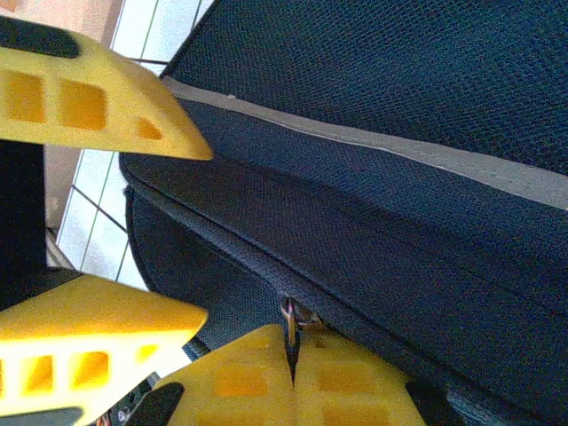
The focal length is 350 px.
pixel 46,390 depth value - 0.091 meters
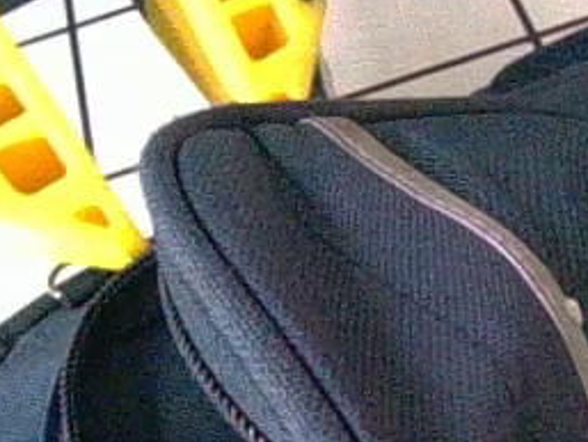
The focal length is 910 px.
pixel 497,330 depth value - 0.113 meters
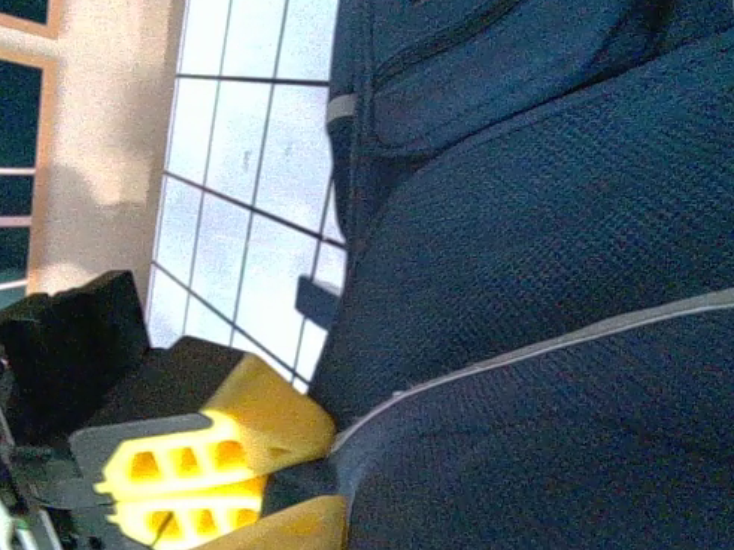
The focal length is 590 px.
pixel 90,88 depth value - 0.642 meters
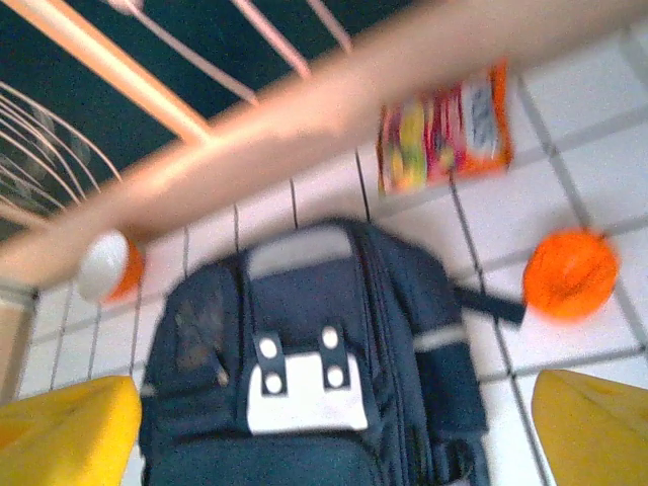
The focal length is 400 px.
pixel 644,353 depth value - 0.304 meters
